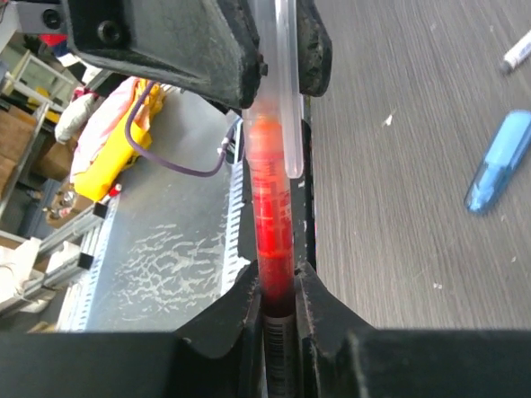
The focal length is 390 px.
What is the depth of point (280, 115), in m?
0.09
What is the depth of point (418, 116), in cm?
38.8
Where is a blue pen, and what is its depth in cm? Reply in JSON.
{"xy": [517, 130], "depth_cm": 30.1}
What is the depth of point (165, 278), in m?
0.55
